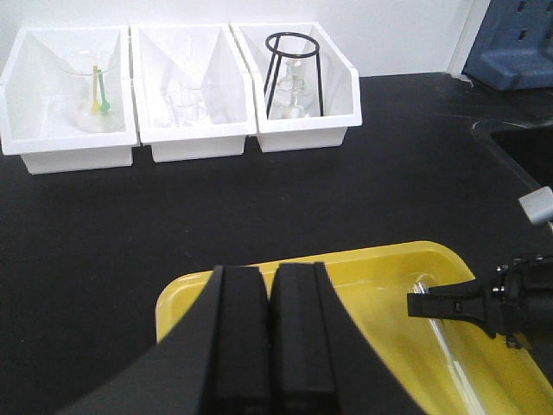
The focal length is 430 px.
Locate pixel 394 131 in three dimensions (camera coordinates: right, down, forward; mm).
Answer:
(212, -97, 715)

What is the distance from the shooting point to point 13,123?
52.2 cm

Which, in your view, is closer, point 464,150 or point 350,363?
point 350,363

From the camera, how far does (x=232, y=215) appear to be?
0.544 m

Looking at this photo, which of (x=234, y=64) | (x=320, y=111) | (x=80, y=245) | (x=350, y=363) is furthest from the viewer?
(x=320, y=111)

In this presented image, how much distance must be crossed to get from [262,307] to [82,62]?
0.677 metres

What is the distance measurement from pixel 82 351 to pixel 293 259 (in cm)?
22.8

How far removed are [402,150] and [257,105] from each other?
25.1cm

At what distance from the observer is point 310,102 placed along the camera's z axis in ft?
2.297

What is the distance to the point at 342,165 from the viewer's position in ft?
2.091

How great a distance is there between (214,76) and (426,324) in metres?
0.493

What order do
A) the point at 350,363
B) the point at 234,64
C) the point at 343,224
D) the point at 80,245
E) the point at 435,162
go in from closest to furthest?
the point at 350,363
the point at 80,245
the point at 343,224
the point at 234,64
the point at 435,162

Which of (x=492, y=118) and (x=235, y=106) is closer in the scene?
(x=235, y=106)

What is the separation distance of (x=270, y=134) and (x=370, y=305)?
0.914 ft

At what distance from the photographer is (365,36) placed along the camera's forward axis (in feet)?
2.612

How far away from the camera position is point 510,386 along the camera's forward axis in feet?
1.302

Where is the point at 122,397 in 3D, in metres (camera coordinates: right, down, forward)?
(-0.022, 0.031, 0.065)

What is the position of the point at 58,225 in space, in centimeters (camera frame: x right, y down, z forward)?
(-24.9, 4.2, 51.0)

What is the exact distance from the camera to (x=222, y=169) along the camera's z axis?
0.608 metres

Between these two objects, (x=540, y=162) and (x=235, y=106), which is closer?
(x=235, y=106)

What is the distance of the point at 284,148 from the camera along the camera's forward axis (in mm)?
647

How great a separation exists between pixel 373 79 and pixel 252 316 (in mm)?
821

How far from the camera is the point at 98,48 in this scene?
66.3cm
